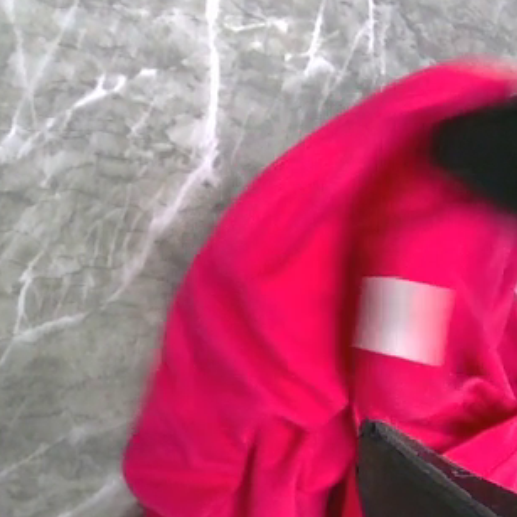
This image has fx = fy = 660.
the white neck label camera depth	239 mm.
width of the white neck label in scene	33 mm.
